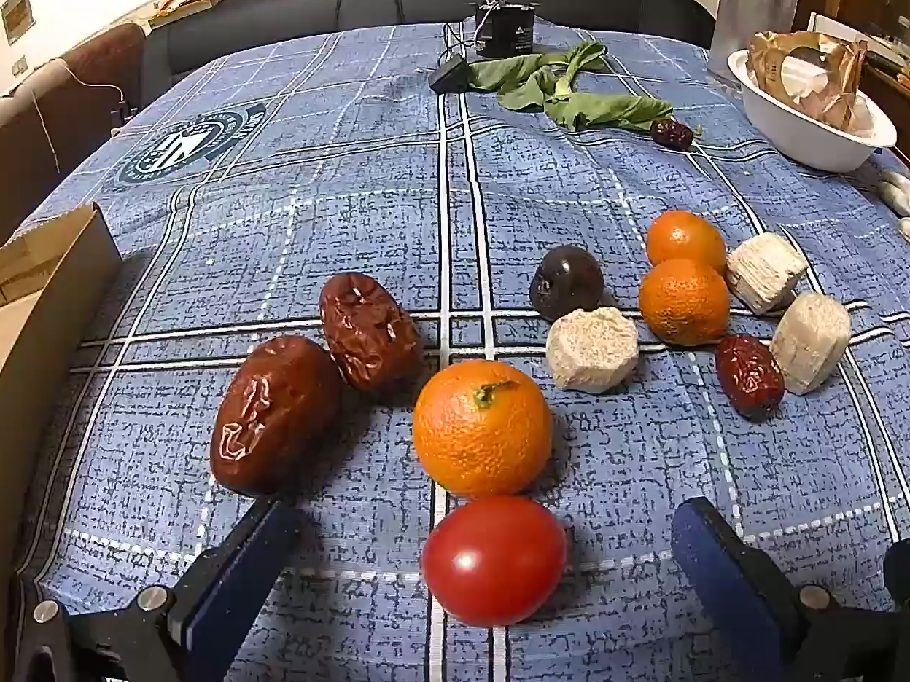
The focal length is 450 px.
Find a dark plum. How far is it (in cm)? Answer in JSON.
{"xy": [565, 282], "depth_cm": 13.8}
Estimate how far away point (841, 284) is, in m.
0.159
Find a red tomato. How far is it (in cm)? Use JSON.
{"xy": [496, 561], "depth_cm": 8.1}
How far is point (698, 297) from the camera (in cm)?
12.9
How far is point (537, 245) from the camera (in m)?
0.174
